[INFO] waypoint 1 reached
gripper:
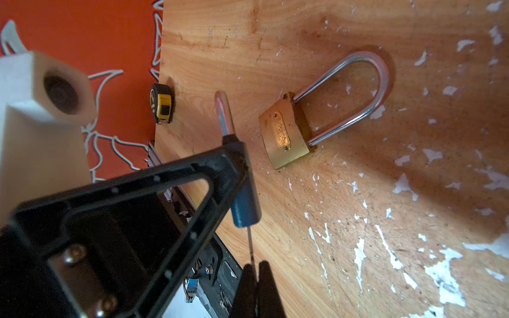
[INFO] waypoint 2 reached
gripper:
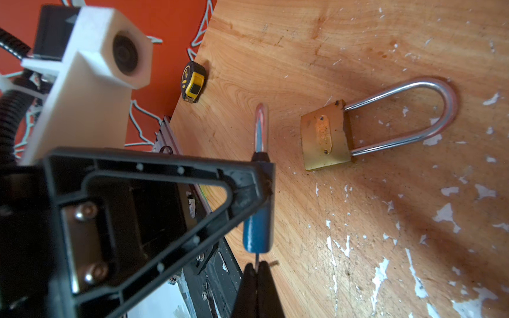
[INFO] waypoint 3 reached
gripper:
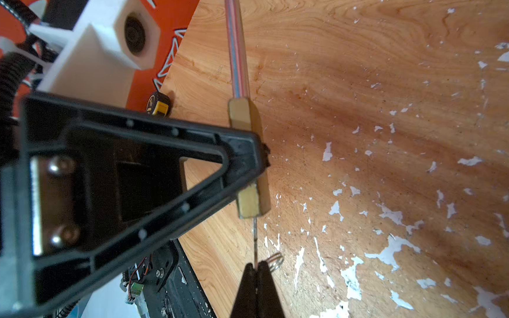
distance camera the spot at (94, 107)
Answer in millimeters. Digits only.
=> 68
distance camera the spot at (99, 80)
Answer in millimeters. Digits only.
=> 111
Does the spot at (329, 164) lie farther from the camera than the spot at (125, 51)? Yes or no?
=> yes
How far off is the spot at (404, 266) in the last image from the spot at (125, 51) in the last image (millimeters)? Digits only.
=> 231
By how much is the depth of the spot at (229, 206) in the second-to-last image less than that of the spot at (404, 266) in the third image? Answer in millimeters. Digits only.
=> 70
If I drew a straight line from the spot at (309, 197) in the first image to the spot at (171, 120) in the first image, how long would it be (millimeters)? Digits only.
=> 354
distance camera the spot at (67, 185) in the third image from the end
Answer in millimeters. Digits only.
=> 113
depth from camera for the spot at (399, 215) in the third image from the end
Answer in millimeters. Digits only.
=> 132
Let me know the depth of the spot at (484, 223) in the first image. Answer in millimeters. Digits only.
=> 104
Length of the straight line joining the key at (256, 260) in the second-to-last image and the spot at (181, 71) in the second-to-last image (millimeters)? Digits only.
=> 552
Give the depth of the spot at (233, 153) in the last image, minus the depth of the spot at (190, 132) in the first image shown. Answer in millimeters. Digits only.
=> -292
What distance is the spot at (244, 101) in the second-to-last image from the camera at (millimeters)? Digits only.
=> 310
